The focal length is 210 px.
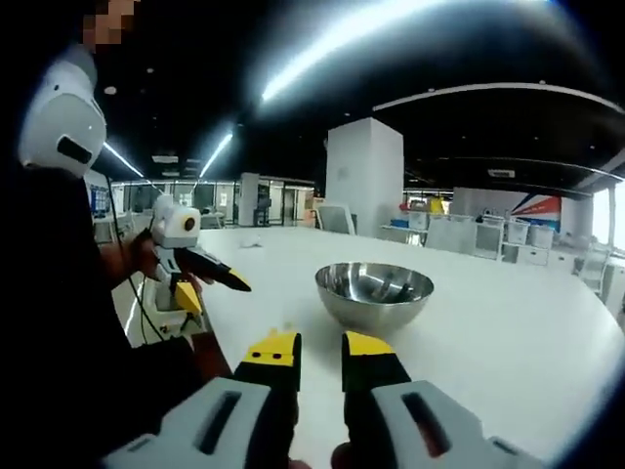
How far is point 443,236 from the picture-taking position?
167.6 centimetres

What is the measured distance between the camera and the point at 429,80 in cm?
191.1

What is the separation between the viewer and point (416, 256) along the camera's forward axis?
0.91 meters

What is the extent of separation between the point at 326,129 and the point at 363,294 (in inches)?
165.99

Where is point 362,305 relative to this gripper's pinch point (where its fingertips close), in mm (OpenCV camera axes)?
(38, 30, 111)

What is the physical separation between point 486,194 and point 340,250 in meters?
7.95

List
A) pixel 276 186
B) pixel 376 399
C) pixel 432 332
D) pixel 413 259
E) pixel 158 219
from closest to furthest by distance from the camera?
pixel 376 399 < pixel 158 219 < pixel 432 332 < pixel 413 259 < pixel 276 186

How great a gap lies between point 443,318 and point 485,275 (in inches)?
17.39

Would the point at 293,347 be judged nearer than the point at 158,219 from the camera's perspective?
Yes

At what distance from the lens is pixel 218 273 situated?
29.8 cm

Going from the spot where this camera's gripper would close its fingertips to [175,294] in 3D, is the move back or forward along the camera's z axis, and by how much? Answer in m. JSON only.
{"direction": "forward", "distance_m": 0.071}

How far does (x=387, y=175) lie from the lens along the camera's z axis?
10.857 ft

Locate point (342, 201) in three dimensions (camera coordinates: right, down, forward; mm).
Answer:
(342, -589, 3528)

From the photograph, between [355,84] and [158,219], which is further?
[355,84]

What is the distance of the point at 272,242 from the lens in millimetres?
1127

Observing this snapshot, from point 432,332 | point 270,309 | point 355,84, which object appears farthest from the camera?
point 355,84

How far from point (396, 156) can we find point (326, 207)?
2.50m

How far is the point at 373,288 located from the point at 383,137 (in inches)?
136.44

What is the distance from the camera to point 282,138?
14.274 feet

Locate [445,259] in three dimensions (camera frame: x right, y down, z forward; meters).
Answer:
(0.576, 0.111, 0.838)

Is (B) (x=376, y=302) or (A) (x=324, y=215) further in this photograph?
(A) (x=324, y=215)

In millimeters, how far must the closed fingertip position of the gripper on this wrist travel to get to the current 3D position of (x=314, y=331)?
212

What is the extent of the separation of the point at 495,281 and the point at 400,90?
296.8cm

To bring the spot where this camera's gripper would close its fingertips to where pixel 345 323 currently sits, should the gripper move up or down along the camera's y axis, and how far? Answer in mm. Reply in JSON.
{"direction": "down", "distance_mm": 73}

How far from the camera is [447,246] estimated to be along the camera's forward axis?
163.5 centimetres

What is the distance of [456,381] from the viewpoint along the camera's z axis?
0.555ft

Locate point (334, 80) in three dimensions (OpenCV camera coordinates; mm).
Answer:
(166, -2158, 2272)
